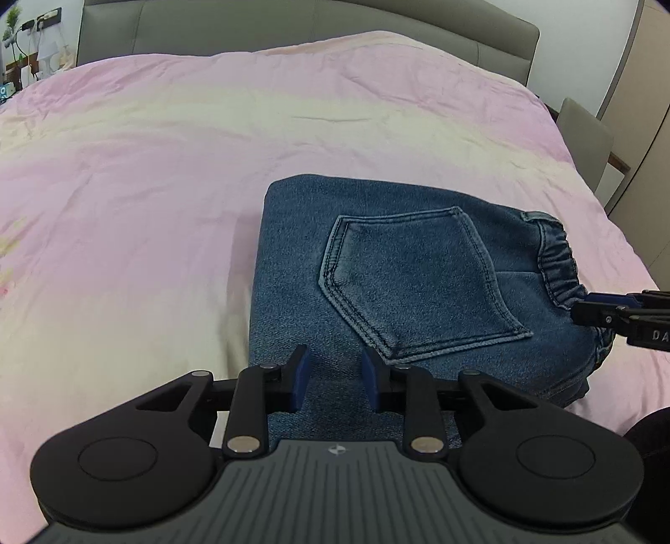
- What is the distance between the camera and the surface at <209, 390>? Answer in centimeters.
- 8.7 cm
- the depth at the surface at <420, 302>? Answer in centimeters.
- 20.7 cm
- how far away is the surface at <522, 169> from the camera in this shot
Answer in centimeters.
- 55.7 cm
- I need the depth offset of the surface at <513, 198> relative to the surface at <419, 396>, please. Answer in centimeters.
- 37.7 cm
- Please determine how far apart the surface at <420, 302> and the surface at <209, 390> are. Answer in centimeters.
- 15.5 cm
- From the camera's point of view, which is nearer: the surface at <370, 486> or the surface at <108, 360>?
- the surface at <370, 486>
